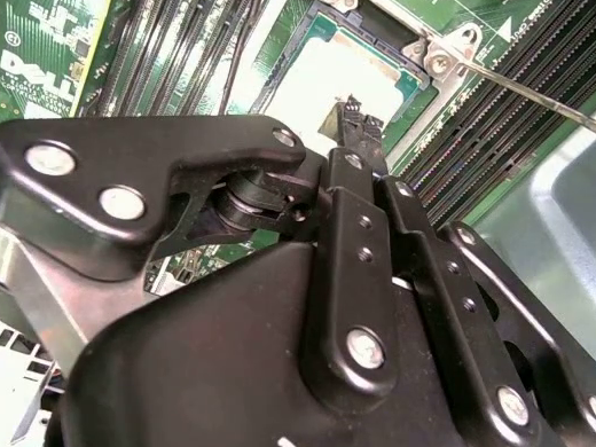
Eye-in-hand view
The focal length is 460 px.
the spot at x=483, y=227 vs the spot at x=332, y=85 closest - the spot at x=332, y=85
the spot at x=507, y=313 depth estimate - 10.8 cm
which nearer the spot at x=171, y=75 vs the spot at x=79, y=337 - the spot at x=79, y=337
nearest to cam (the spot at x=431, y=307|the spot at x=245, y=371) - the spot at x=245, y=371
